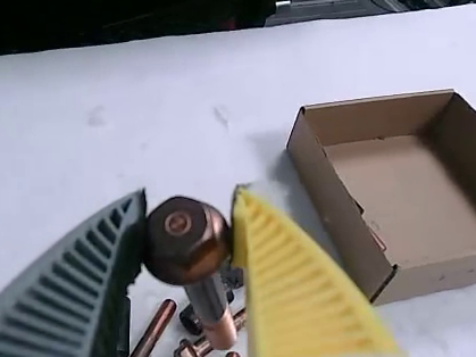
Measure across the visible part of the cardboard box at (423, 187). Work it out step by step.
Real span ≈ 15.7 cm
Edges: (404, 95), (445, 288)
Span in pixels = √((445 - 404)² + (288 - 95)²) = 197 px
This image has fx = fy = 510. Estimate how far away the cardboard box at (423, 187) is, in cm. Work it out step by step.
Depth = focal length · real span / span in pixels = 510 · 15.7 / 197 = 40.6 cm
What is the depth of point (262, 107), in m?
0.472
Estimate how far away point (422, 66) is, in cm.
55.3
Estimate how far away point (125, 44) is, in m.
0.512
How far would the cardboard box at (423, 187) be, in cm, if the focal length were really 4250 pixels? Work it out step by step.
Depth = focal length · real span / span in pixels = 4250 · 15.7 / 197 = 338.7 cm
